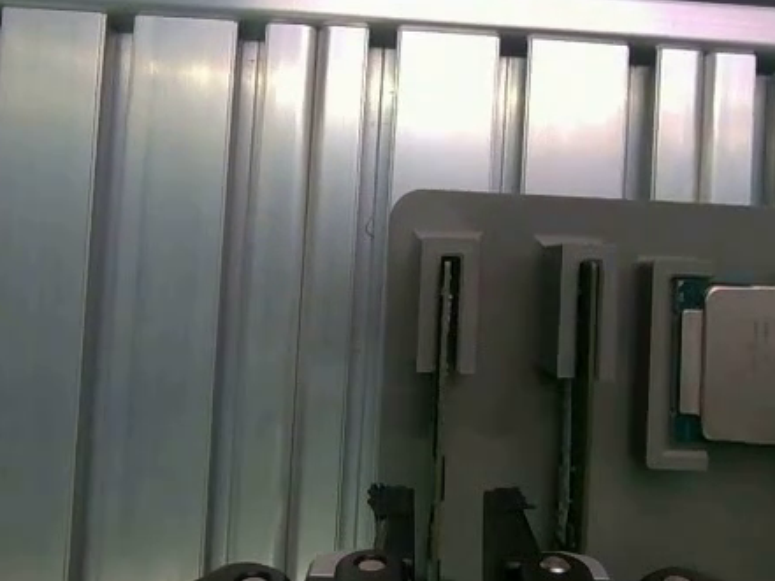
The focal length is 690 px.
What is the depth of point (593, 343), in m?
0.176
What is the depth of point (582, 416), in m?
0.183
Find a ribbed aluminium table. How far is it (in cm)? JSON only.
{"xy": [116, 348], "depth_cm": 20.4}
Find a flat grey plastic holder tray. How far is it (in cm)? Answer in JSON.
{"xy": [733, 559], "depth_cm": 19.9}
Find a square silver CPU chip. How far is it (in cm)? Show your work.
Location: (767, 365)
Edges: (770, 286), (770, 443)
Size in the image = 443 - 286 = 157 px
True size ≈ 4.3 cm
Distance from the camera = focal length * true size / size in the image = 690 * 4.3 / 157 = 18.9 cm
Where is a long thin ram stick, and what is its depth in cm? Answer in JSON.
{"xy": [447, 320], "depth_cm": 17.7}
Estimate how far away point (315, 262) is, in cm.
20.7
